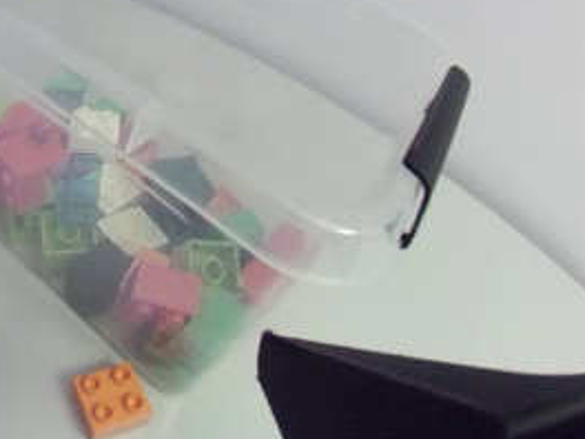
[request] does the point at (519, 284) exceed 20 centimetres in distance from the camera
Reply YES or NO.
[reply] YES
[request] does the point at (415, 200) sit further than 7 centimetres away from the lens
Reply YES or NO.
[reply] YES
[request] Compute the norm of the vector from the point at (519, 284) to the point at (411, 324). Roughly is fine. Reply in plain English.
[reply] roughly 16 centimetres
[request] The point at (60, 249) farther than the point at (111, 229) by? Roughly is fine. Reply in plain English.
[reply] It's 4 centimetres farther away.
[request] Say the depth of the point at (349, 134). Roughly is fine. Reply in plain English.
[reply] Its depth is about 29 centimetres.
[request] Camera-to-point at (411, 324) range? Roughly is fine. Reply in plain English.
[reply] I'd estimate 36 centimetres.
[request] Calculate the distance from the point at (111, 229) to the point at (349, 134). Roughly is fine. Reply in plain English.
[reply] Straight line: 16 centimetres.
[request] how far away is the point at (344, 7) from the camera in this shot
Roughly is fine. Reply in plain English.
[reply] About 26 centimetres from the camera.
